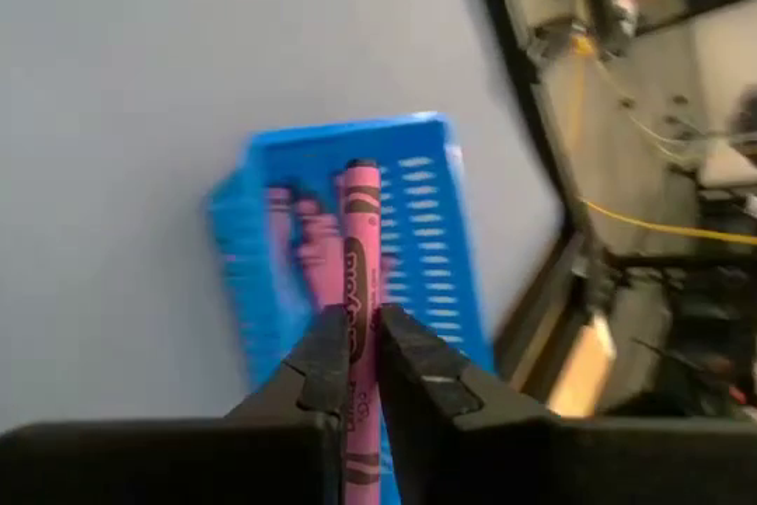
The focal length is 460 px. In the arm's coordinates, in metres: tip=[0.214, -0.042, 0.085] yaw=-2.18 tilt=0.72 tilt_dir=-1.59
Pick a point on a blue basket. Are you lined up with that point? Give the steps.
Blue basket: at (429, 240)
Going straight down, the gripper lands at: (268, 308)
Offset right in the image ≈ 0.103 m
Offset up in the image ≈ 0.025 m
Image right, in the arm's axes = (cos(yaw), sin(yaw)) = (cos(-2.18), sin(-2.18)) = (-0.572, -0.820)
Image up, in the arm's axes = (-sin(yaw), cos(yaw)) = (0.820, -0.572)
Move = offset right × image right + offset up × image up = 0.103 × (-0.572, -0.820) + 0.025 × (0.820, -0.572) = (-0.038, -0.099) m
Goal = tip + move = (0.214, -0.042) + (-0.038, -0.099) = (0.176, -0.141) m
Length of the move = √((-0.038)² + (-0.099)²) = 0.106 m
Lined up (within 0.02 m)? 0.106 ≥ 0.02, so no
